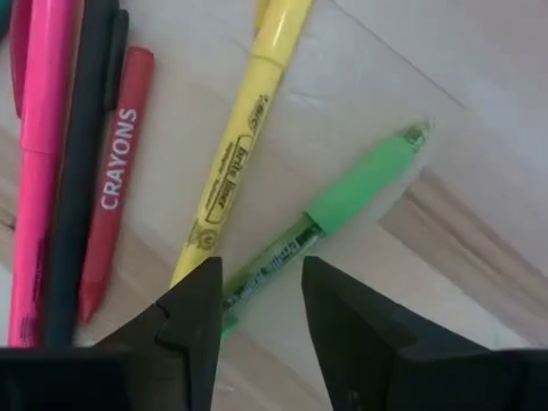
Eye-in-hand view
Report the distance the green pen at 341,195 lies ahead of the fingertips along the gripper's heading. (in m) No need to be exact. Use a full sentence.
Depth-wise, along the approach, the green pen at 341,195 lies in front of the fingers by 0.01m.

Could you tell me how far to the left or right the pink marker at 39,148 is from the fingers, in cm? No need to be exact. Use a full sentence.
Seen from the wrist camera, the pink marker at 39,148 is offset from the fingertips by 7cm left.

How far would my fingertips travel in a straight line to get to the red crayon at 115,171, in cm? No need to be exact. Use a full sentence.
Right now, the red crayon at 115,171 is 5cm from the gripper tips.

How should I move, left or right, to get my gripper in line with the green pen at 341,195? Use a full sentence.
Relative to my fingers, the green pen at 341,195 is on my right.

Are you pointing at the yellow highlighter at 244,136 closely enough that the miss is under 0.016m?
No.

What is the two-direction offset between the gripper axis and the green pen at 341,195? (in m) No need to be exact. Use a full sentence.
To line the gripper up with the green pen at 341,195 in its own frame, it should move 0.02m right and 0.02m up.

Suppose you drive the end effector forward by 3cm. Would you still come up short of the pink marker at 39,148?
No.

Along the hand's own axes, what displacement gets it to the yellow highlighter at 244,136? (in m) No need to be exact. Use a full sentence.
The fingertips will meet the yellow highlighter at 244,136 after a gripper-frame move of 0.01m left, 0.04m up and 0.02m forward.

